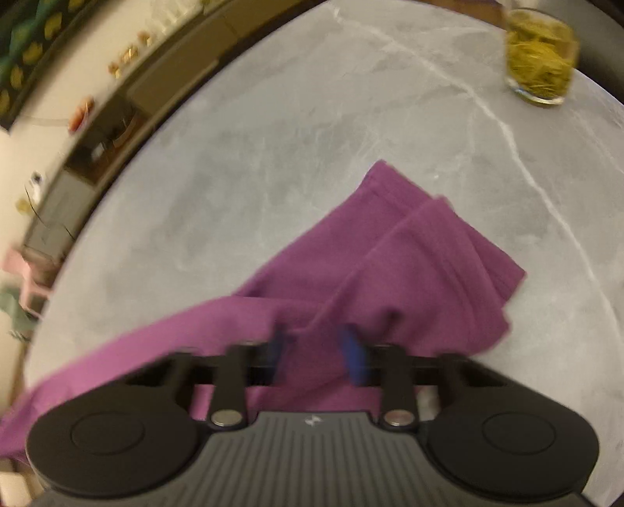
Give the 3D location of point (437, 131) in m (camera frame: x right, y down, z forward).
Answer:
(0.105, -0.112, 0.212)

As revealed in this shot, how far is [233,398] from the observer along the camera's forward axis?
0.213 feet

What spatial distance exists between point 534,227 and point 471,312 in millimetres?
82

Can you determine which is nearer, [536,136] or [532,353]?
[532,353]

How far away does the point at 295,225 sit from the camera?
241mm

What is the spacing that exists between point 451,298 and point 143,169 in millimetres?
468

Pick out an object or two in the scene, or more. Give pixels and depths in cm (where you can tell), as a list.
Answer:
- grey marble table (273, 156): 27.9 cm
- purple knit garment (389, 265)

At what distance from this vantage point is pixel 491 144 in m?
0.188

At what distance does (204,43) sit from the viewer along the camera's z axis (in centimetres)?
102.3

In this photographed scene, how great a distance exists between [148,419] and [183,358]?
0.031 metres

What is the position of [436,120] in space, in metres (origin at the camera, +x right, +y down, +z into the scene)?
(0.107, -0.124, 0.215)

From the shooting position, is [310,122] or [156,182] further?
[156,182]

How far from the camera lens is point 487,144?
0.190 meters

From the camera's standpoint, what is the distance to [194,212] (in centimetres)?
30.4

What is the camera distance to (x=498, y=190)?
0.581 ft

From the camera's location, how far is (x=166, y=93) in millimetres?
1124

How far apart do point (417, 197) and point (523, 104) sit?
15.3 centimetres

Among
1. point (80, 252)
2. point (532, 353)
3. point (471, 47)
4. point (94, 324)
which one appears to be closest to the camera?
point (532, 353)
